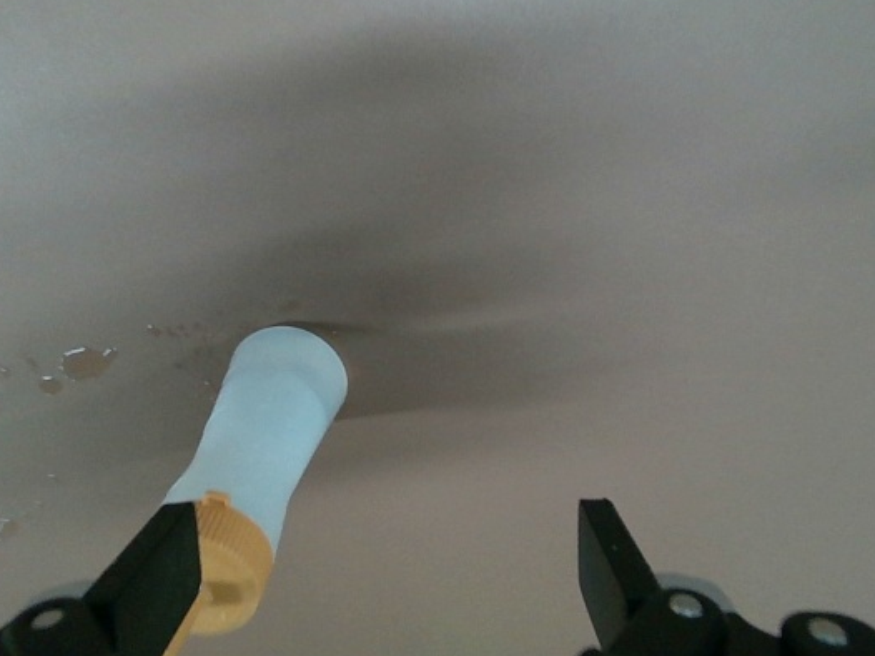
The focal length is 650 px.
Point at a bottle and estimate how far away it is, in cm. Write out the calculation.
Location: (276, 430)
Opposite edges: (194, 457), (289, 497)
Size in pixels = √((289 - 194)² + (497 - 457)²) = 103 px
True size ≈ 5.0 cm
Depth = focal length · true size / size in pixels = 650 · 5.0 / 103 = 31.6 cm
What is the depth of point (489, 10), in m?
0.312
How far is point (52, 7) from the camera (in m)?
0.319
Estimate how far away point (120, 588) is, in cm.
11.3
